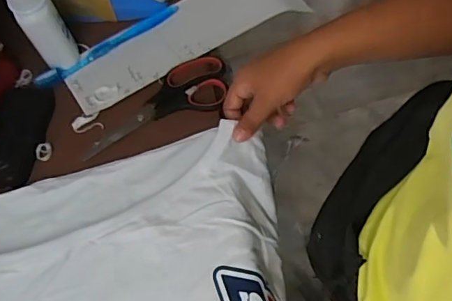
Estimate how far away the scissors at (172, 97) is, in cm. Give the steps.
Edge pixels: (86, 152), (224, 99)
Actual span parallel to the image plane ≈ 15.9 cm
Span in the image = sqrt((224 - 86)^2 + (152 - 99)^2) = 148 px
Focal length ≈ 470 px
Distance = focal length * actual span / span in the image = 470 * 15.9 / 148 = 50.5 cm
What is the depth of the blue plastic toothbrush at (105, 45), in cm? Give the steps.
Edge pixels: (36, 85), (178, 9)
Actual span parallel to the image plane ≈ 18.2 cm
Span in the image = sqrt((178 - 36)^2 + (85 - 9)^2) = 161 px
Distance = focal length * actual span / span in the image = 470 * 18.2 / 161 = 53.1 cm
